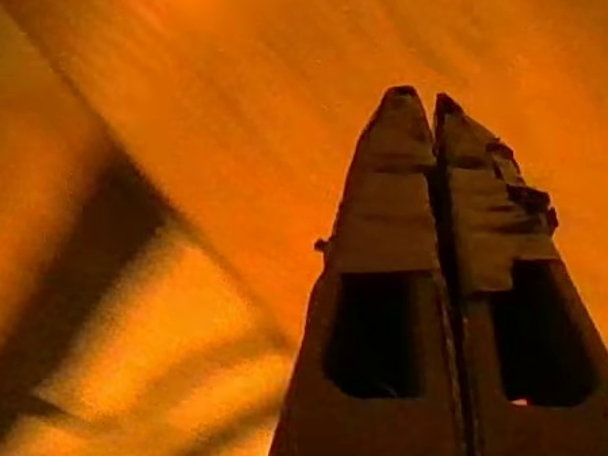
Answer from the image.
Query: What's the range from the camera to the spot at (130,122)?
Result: I'd say 652 mm.
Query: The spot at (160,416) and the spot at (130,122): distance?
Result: I'd say 249 mm.
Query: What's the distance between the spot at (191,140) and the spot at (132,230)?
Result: Best guess: 87 mm.
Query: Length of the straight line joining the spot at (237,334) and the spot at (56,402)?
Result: Roughly 160 mm.
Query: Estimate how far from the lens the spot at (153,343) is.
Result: Somewhere near 716 mm.
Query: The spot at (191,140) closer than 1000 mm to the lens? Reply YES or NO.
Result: YES
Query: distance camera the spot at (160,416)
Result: That's 736 mm.
